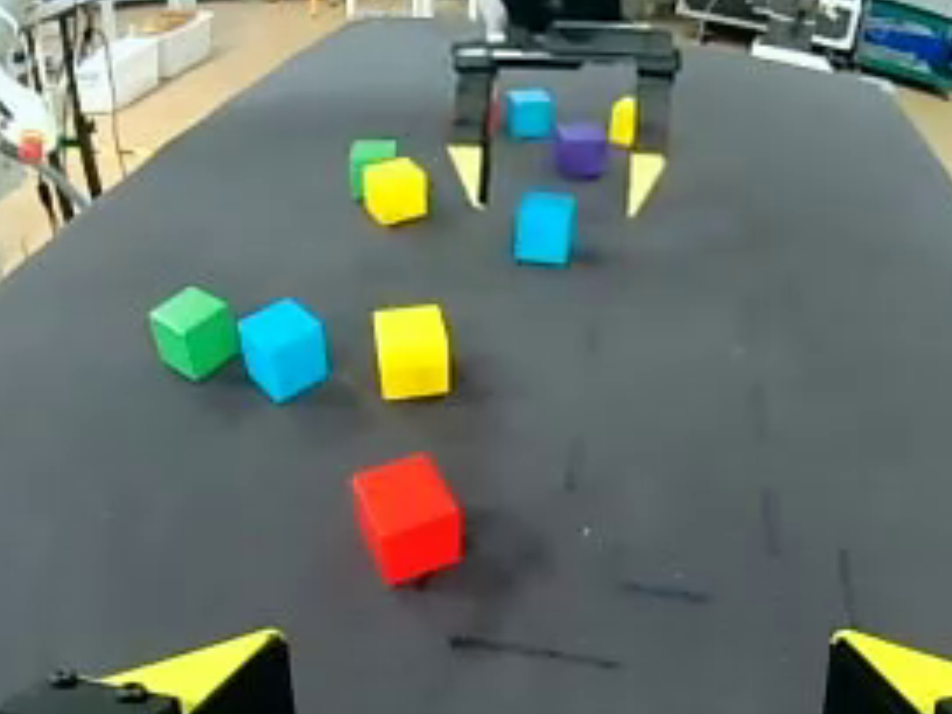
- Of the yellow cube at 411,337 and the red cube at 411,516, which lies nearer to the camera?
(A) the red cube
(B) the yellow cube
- A
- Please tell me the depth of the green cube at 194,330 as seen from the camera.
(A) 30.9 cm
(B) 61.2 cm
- A
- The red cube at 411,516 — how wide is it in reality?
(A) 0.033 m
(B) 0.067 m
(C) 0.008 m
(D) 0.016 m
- A
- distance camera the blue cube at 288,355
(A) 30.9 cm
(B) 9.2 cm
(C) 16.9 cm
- A
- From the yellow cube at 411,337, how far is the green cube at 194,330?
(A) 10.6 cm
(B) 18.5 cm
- A
